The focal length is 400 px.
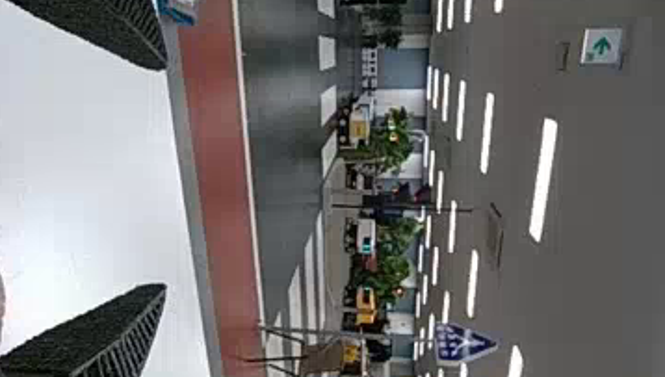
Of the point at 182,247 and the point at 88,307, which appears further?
the point at 182,247

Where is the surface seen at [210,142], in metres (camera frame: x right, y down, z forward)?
(-0.817, -0.313, 2.686)

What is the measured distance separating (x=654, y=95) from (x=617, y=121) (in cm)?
42.9

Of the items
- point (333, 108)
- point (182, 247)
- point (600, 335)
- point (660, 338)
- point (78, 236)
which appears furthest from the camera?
point (333, 108)

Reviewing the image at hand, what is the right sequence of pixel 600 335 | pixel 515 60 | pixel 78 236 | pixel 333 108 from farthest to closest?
pixel 333 108
pixel 515 60
pixel 600 335
pixel 78 236

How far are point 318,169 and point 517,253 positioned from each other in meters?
3.177

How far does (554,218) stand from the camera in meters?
3.998

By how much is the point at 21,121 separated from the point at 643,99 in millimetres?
3253

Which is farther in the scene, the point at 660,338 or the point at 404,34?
the point at 404,34

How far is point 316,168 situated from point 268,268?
2.729 m

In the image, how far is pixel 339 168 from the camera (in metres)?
8.795

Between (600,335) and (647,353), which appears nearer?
(647,353)

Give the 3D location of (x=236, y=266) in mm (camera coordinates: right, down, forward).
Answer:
(-756, 615, 3194)

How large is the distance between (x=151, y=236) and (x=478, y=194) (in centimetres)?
718.0

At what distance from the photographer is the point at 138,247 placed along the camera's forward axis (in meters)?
0.489

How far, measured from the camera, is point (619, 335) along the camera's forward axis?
2911 millimetres

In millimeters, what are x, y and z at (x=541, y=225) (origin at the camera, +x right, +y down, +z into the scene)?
(2251, 398, 4345)

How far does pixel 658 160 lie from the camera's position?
2.454 metres

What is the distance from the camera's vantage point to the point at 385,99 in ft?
38.759

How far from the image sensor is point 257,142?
143.34 inches

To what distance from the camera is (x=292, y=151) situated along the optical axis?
4939mm

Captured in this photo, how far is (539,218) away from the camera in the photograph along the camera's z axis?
436.8 cm

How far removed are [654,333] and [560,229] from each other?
1443 mm
